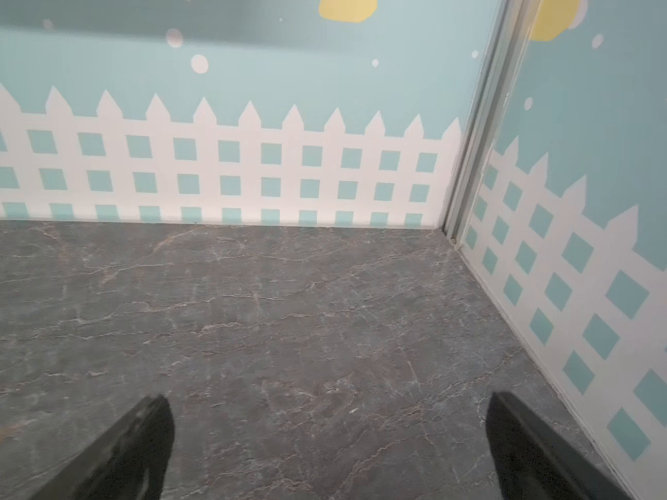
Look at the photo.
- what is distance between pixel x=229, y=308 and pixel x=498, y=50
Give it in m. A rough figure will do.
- Around 0.45 meters
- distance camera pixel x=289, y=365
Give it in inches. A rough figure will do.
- Around 13 inches
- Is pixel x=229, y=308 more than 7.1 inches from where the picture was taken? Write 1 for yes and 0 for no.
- 1
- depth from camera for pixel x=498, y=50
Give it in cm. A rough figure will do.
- Around 44 centimeters
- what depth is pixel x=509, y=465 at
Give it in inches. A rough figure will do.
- Around 3 inches
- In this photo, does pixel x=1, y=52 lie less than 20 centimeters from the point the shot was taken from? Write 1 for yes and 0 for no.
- 0
